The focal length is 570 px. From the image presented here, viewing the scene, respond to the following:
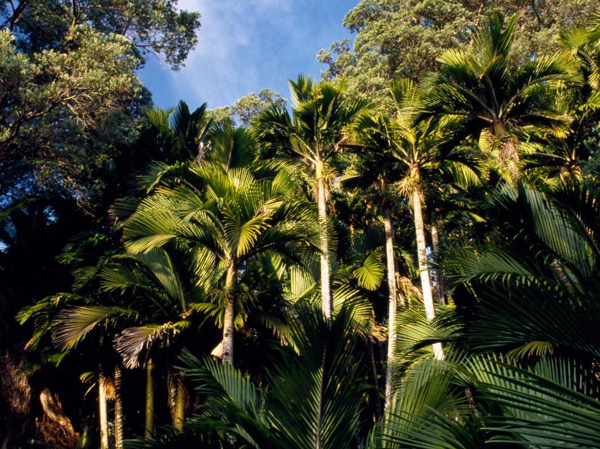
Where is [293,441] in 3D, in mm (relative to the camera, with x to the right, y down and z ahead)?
(-49, 1736, 4448)

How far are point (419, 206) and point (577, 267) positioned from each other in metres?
5.69

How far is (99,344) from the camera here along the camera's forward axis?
9410mm

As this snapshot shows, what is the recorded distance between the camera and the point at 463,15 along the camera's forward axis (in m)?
23.1

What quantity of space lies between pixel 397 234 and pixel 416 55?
31.7ft

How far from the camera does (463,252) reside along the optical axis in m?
5.36

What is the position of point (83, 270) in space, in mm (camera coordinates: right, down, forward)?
(-3570, 760, 9312)

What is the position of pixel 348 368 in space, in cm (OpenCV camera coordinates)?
(41, 121, 470)

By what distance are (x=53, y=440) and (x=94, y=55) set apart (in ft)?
24.7

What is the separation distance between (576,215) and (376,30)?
18.9 metres

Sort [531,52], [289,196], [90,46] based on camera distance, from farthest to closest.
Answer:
[531,52]
[90,46]
[289,196]

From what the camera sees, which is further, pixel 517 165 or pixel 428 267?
pixel 517 165

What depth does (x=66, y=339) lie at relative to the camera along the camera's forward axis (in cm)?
826

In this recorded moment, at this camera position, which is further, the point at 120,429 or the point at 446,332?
the point at 120,429

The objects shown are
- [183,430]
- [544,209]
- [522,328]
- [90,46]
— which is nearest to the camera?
[522,328]

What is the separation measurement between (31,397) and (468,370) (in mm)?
8110

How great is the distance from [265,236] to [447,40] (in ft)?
51.3

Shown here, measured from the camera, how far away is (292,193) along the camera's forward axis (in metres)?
9.00

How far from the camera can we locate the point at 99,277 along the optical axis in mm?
9036

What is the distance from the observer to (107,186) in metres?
12.2

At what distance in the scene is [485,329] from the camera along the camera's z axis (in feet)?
12.2

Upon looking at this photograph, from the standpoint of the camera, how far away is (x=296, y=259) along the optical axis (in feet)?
27.3

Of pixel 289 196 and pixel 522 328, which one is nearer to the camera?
pixel 522 328
